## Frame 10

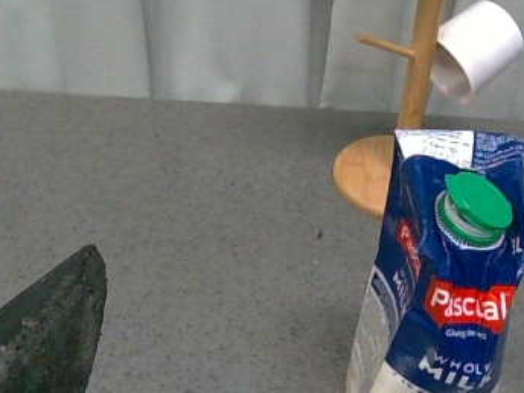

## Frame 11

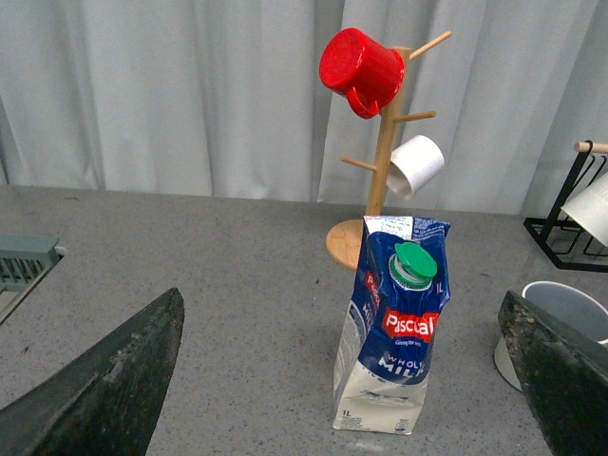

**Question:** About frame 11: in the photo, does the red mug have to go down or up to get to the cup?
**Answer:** down

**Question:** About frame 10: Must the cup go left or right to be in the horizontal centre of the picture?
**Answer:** left

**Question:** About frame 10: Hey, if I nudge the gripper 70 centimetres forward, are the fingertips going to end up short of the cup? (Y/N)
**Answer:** N

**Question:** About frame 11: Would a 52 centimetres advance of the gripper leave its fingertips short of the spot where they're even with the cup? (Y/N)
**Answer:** N

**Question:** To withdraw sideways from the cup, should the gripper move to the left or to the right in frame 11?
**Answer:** left

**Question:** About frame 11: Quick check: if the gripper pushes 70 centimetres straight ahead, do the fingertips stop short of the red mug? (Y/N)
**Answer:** N

